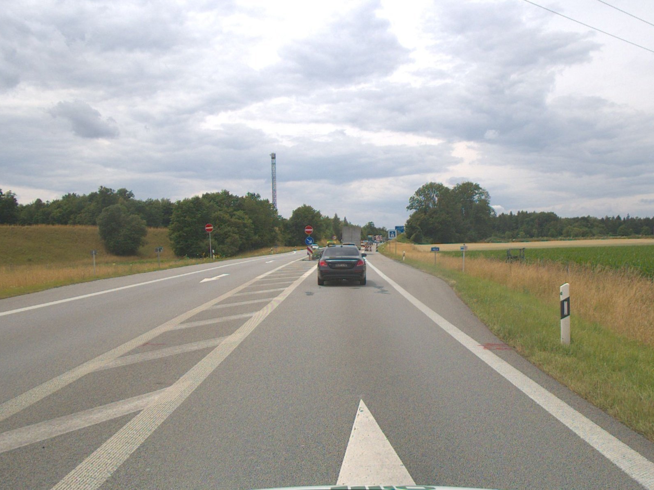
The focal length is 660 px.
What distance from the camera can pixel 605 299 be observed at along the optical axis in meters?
16.3

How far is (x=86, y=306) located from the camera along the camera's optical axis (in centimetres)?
1615

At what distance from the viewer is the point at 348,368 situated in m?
8.08

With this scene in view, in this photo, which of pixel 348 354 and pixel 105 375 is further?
pixel 348 354

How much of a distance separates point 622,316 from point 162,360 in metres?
10.3

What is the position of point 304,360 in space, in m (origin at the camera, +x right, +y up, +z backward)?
(-0.29, -1.43, -8.62)

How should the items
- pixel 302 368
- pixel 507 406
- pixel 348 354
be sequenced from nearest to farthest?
pixel 507 406 → pixel 302 368 → pixel 348 354

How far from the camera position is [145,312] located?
14669mm

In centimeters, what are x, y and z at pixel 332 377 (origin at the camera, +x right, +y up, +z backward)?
(6, -144, -752)

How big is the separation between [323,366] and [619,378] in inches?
135

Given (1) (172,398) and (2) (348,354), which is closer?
(1) (172,398)

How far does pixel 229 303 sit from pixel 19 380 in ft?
31.9

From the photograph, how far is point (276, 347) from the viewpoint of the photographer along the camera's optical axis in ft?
31.8

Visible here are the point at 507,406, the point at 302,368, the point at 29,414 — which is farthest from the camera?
the point at 302,368

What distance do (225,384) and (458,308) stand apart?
9.68 metres

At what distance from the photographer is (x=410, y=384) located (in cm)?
710

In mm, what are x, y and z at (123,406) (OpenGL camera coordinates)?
(-1887, -1427, -6194)

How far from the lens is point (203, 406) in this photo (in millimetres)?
6195

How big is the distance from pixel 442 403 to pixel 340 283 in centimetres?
1889

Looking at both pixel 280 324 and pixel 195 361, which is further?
pixel 280 324

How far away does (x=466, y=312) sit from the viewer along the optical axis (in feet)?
48.5

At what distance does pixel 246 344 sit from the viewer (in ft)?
32.9

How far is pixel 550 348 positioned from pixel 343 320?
194 inches
